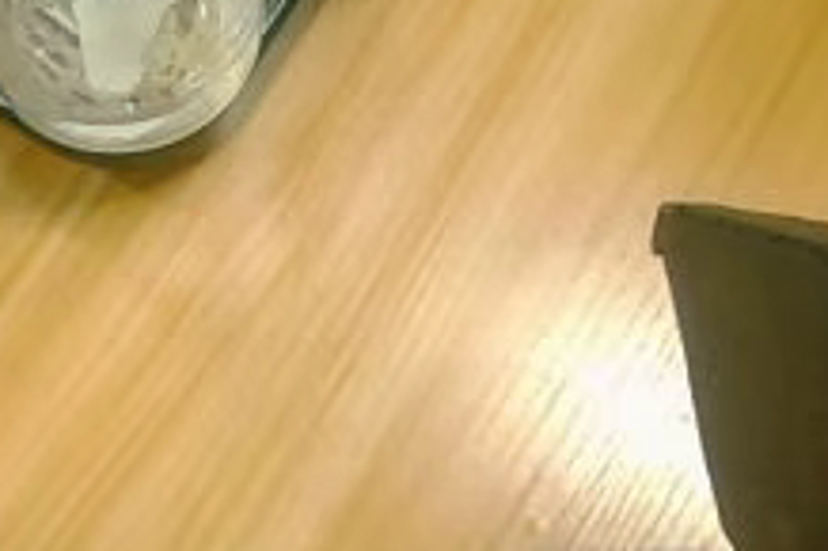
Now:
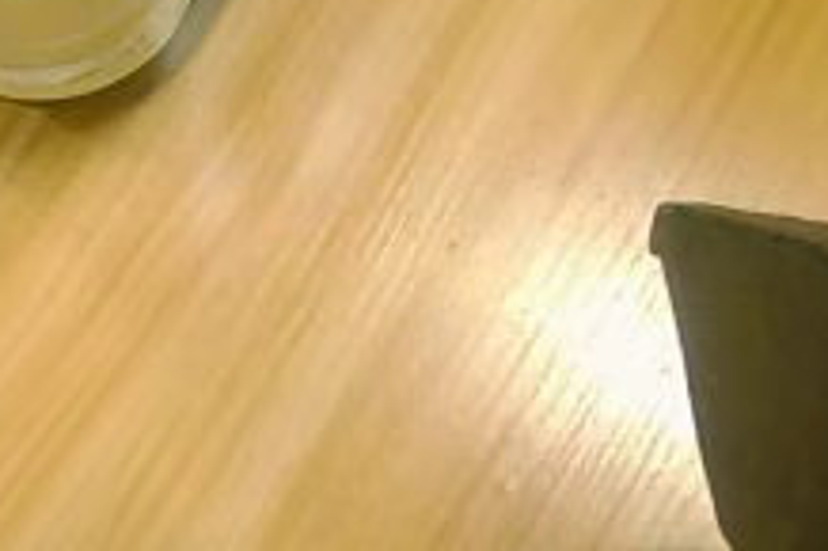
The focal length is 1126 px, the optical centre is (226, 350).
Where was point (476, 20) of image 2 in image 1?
[507, 94]
